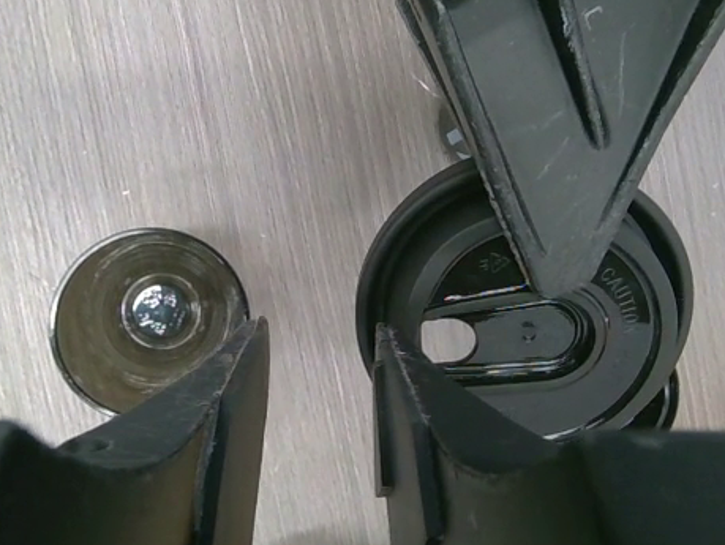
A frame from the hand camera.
Query: Where along the depth axis is the point at (19, 250), counting from the camera in inches? Roughly is fine.
Result: 14 in
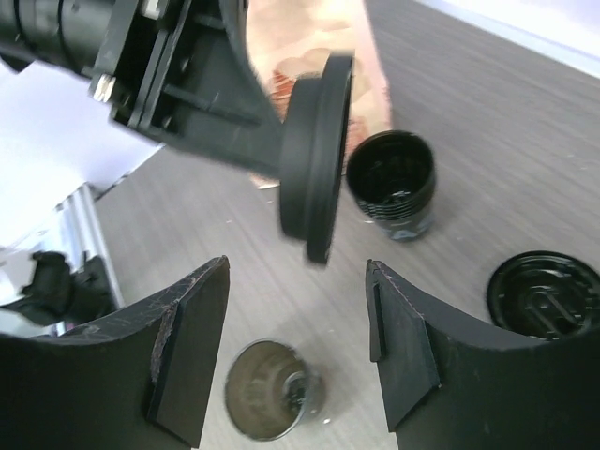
Query: Where along the depth axis is the point at (144, 275), counting from the camera in inches? Roughly is fine.
Result: 23 in
